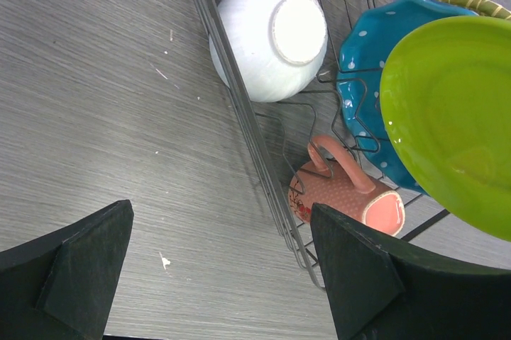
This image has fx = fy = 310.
How far apart are the jaw tips and the pink mug at (343,191) in millimetres? Tell me briefly.
=> It measures 186 millimetres.
How far must I push the gripper forward so the fingertips line up with the upside-down white bowl at (272,46) in millimetres? Tell me briefly.
=> Still 162 millimetres.
Tell the distance of the fingers tips to the blue dotted plate at (369,54). (Unit: millimetres) Tell me briefly.
=> Around 277 millimetres, I'd say.
What lateral correction lines the TCP up with the upside-down white bowl at (272,46) in millimetres? Tell me briefly.
=> My estimate is 43 millimetres right.
